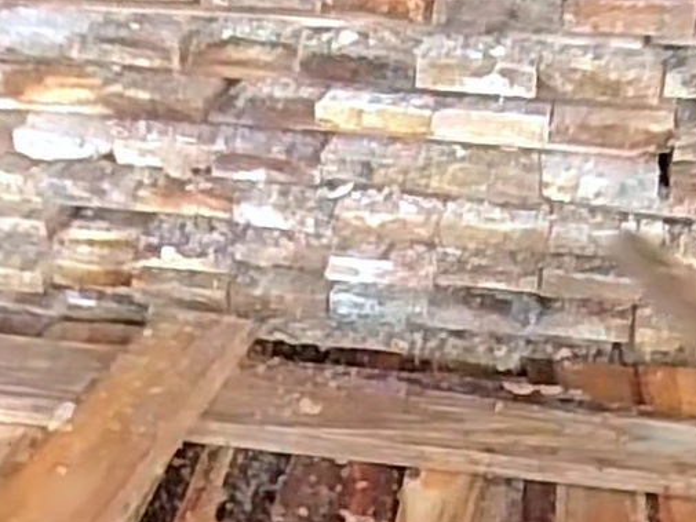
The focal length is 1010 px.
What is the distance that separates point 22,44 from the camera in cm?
66.1

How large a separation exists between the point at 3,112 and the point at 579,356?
0.445m

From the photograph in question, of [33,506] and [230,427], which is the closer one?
[33,506]

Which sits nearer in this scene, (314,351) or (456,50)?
(456,50)

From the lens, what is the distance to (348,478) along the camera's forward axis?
605 mm

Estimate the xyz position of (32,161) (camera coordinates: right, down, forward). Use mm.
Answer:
(-222, -70, 728)

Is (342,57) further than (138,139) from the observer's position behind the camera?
No

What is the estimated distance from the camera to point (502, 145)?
639 millimetres

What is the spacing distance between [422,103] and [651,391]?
24.6 cm

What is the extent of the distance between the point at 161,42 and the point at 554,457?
0.346m

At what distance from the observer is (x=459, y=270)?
2.261 ft

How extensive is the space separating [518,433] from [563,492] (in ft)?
0.142

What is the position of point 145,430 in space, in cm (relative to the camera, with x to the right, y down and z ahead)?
(-11.7, 9.9, 59.5)

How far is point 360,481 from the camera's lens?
23.71 inches

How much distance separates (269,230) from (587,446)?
0.269 m

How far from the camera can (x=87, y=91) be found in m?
0.692

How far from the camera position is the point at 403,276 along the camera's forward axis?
2.289 ft

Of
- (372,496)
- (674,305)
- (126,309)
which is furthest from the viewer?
(126,309)

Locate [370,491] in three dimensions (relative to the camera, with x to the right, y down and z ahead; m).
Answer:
(0.013, 0.136, 0.595)

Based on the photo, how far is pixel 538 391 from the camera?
25.16 inches

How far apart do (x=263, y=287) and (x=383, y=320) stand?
0.297 feet

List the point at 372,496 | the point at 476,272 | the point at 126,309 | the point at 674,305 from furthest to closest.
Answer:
1. the point at 126,309
2. the point at 476,272
3. the point at 372,496
4. the point at 674,305

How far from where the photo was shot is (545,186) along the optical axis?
638 mm
